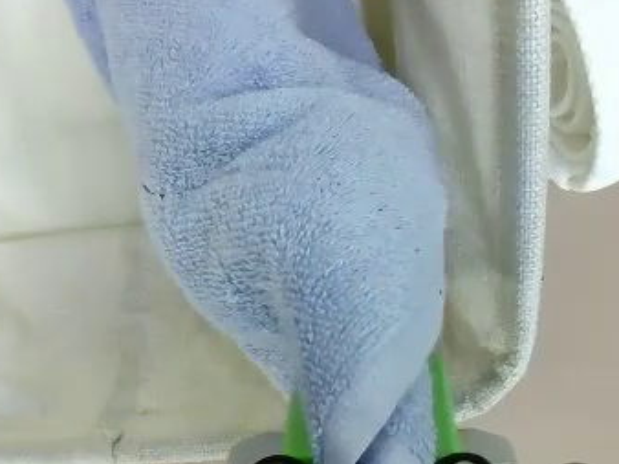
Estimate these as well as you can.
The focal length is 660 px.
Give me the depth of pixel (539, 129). 0.150m
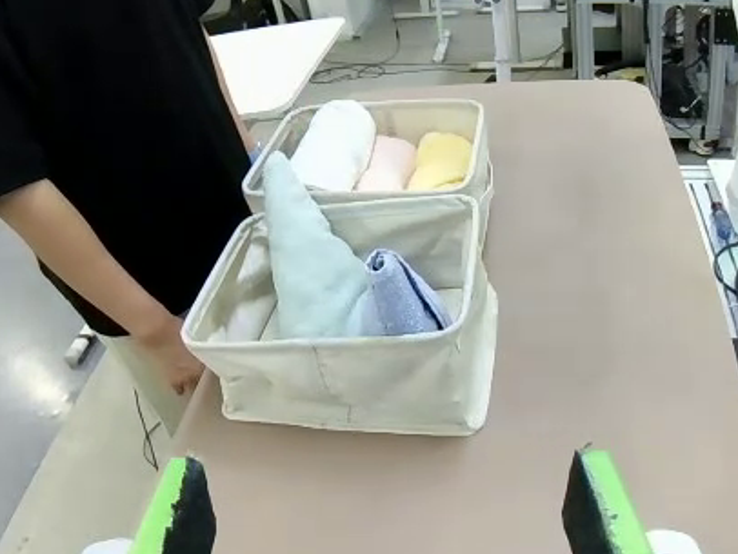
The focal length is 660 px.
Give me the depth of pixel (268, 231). 0.699m
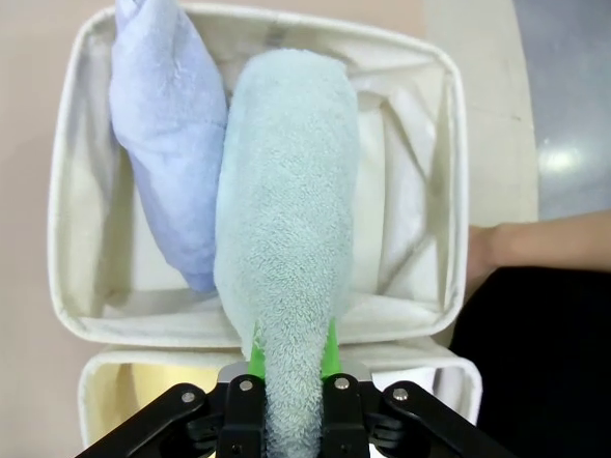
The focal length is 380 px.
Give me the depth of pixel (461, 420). 0.084m
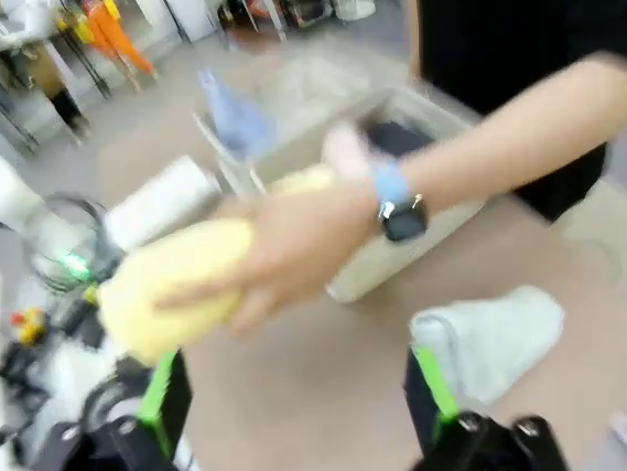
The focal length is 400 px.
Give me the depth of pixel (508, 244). 0.523m
